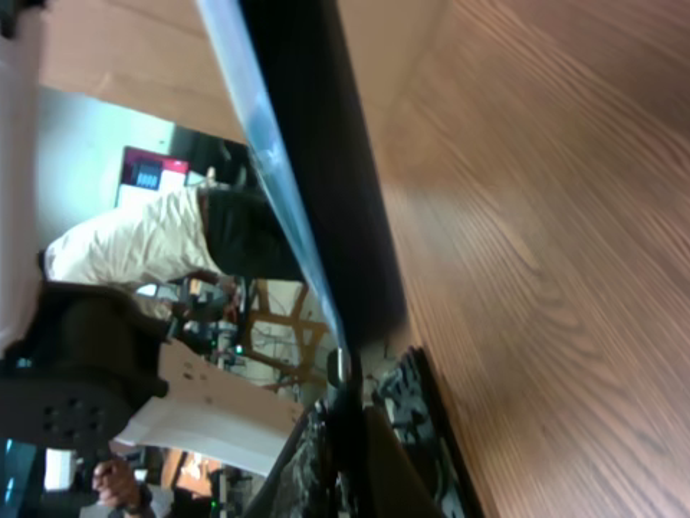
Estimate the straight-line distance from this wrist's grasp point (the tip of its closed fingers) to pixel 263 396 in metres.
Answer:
0.324

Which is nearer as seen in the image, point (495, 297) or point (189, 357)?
point (189, 357)

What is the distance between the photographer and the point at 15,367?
26.9 centimetres

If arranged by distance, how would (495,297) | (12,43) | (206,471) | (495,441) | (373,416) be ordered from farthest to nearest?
(206,471) > (495,297) > (495,441) > (12,43) > (373,416)

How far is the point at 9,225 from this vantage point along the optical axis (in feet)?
0.771

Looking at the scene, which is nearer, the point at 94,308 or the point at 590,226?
the point at 94,308

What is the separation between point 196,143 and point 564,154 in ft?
10.592

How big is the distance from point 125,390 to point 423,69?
2.121 feet

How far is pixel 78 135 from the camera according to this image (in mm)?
3337

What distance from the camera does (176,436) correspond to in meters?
0.346

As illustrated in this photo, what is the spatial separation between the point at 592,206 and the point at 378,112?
486 millimetres

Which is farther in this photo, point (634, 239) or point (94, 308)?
point (634, 239)

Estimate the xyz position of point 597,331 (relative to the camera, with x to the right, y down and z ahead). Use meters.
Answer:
(0.212, 0.061, 0.385)

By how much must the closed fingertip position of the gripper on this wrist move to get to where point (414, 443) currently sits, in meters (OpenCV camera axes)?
(0.079, 0.182, 0.450)

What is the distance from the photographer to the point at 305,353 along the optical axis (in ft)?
8.596

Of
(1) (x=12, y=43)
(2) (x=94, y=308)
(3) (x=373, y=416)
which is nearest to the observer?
(3) (x=373, y=416)

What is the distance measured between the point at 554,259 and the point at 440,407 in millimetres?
224

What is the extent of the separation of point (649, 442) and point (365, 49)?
0.646m

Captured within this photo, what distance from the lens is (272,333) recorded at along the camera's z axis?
2611mm

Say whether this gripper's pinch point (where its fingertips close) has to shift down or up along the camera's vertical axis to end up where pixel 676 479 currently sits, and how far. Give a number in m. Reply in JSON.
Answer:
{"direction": "down", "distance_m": 0.117}

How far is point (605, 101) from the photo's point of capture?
0.417m

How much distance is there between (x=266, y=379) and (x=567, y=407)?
228.0 cm

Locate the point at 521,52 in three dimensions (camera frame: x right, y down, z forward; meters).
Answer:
(0.205, -0.241, 0.536)

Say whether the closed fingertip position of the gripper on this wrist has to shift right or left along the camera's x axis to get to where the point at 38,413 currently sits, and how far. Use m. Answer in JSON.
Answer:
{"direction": "left", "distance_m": 0.185}

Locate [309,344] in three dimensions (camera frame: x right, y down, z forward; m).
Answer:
(-0.197, 0.479, 2.628)

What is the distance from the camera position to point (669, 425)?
32.2 cm

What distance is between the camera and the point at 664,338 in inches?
13.15
